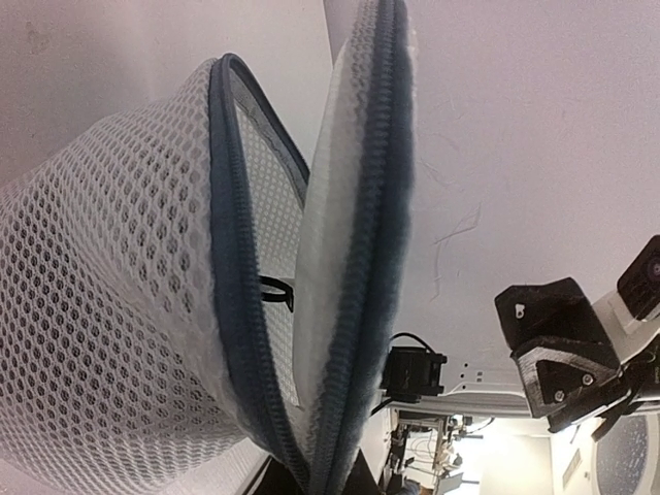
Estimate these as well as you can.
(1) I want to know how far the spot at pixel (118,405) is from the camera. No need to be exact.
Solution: approximately 0.10 metres
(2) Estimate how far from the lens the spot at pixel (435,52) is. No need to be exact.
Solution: approximately 0.51 metres
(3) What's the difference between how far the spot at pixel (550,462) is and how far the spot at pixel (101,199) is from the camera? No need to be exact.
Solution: approximately 3.34 metres
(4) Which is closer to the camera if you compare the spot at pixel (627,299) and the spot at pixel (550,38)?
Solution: the spot at pixel (627,299)
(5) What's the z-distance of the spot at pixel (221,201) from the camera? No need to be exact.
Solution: approximately 0.08 metres
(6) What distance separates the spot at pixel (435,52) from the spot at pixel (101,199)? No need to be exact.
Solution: approximately 0.57 metres
